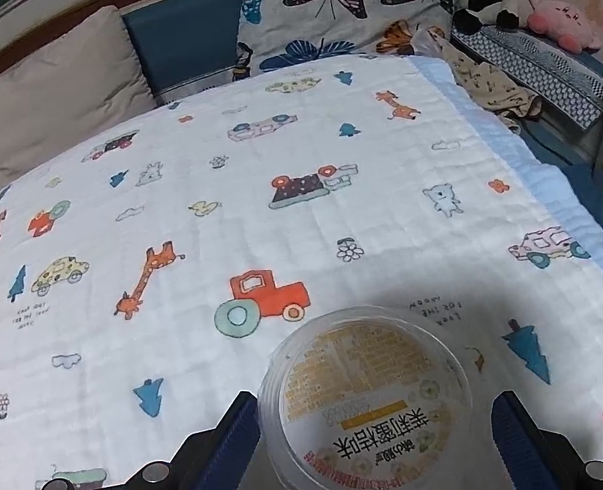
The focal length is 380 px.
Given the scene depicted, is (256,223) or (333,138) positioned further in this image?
(333,138)

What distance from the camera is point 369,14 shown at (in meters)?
0.859

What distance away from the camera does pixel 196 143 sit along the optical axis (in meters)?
0.284

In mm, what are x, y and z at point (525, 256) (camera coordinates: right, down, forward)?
(115, 4, 172)

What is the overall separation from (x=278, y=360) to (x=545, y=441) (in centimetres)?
8.5

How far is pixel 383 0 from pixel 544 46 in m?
0.442

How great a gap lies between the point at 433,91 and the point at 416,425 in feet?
0.955

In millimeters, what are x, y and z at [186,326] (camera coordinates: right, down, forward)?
(-56, 37, 172)

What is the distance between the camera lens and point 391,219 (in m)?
0.201

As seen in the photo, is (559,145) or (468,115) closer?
(468,115)

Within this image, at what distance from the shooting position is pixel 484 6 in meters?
0.861

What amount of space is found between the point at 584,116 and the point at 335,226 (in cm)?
79.9

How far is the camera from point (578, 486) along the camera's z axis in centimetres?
5.2

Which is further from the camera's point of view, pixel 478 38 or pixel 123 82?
pixel 478 38

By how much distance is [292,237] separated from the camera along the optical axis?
0.658ft

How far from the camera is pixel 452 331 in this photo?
0.151m

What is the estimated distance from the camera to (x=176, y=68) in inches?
36.71
